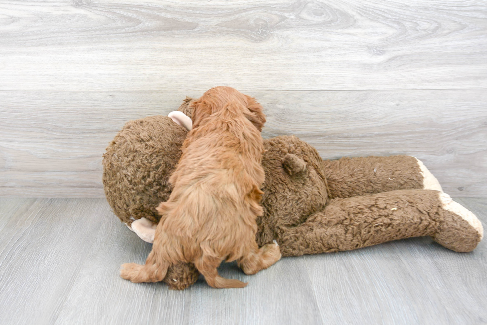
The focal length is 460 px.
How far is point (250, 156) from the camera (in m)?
0.71
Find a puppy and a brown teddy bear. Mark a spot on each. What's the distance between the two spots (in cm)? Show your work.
Puppy: pixel (214, 195), depth ≈ 66.2 cm
Brown teddy bear: pixel (290, 193), depth ≈ 79.7 cm
Difference in the image plane ≈ 12.5 cm
Depth difference = 79.7 - 66.2 = 13.5 cm
Total distance = sqrt(difference in the image plane^2 + depth difference^2) = sqrt(12.5^2 + 13.5^2) = 18.4 cm
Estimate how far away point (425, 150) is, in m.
0.95
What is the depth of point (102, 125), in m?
0.93
